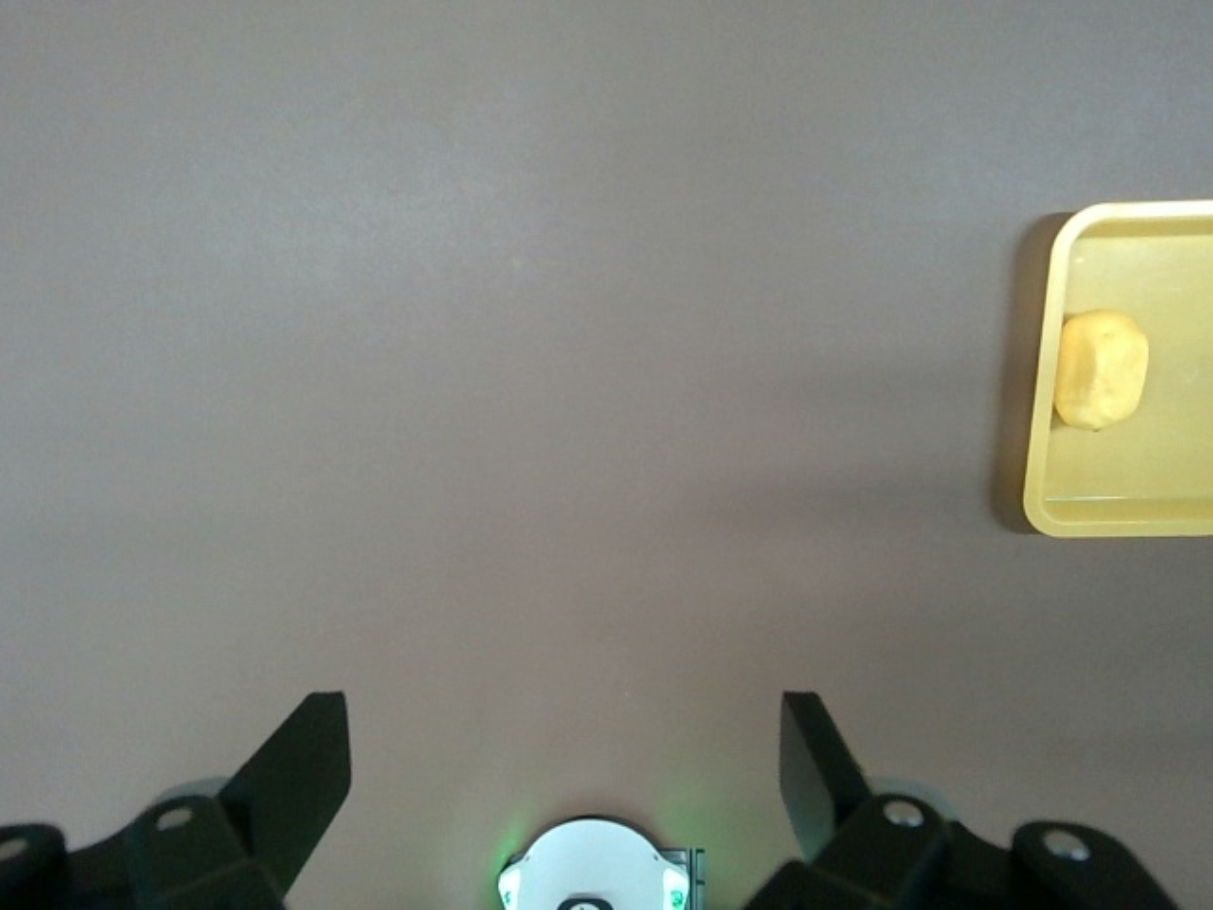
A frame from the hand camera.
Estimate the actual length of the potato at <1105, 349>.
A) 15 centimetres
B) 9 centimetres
B
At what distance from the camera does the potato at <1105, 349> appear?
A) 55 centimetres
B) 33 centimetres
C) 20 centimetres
A
